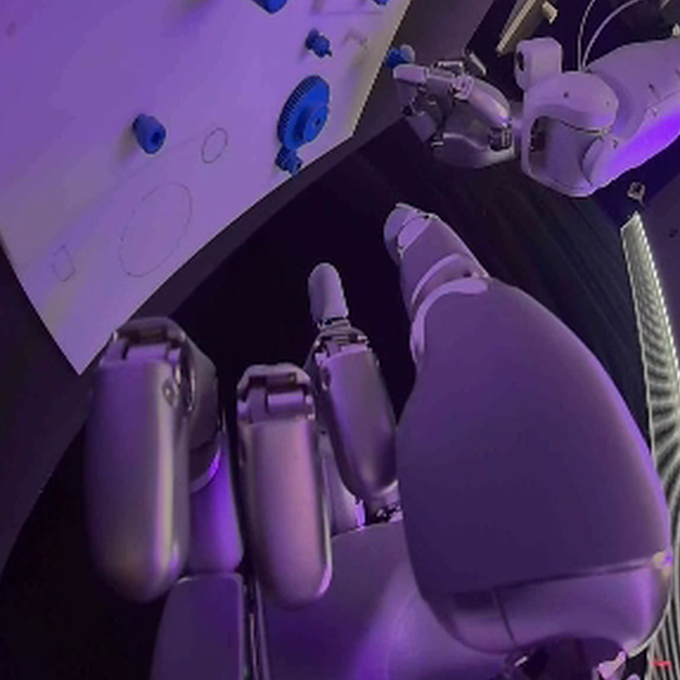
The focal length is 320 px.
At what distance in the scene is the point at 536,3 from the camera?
1084 millimetres

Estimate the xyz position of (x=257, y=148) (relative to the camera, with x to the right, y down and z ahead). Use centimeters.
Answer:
(-7.6, -12.9, 25.5)

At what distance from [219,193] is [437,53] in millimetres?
466

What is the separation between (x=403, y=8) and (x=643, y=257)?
260.8 centimetres

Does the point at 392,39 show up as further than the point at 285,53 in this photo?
Yes

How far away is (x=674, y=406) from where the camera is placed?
931mm

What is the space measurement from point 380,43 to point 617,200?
2.970 meters

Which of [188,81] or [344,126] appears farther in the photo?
[344,126]

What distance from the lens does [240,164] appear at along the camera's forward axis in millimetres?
249

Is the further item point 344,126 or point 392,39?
point 344,126

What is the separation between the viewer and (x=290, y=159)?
28.9 cm

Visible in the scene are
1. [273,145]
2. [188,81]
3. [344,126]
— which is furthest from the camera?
[344,126]

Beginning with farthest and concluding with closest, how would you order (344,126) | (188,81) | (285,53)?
(344,126) > (285,53) > (188,81)

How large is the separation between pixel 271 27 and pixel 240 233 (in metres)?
0.191

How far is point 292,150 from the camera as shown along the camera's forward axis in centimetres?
28.1

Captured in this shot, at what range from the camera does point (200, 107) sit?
0.169m

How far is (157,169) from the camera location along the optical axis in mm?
173

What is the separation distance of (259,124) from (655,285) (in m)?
2.423

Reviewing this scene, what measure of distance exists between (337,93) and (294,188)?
11.3 centimetres

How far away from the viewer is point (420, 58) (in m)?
0.425

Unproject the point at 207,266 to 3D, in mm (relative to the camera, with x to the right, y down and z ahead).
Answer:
(-139, -59, 319)

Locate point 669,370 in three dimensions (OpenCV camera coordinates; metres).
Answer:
(1.654, 0.142, 1.040)

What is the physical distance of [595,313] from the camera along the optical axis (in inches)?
47.75
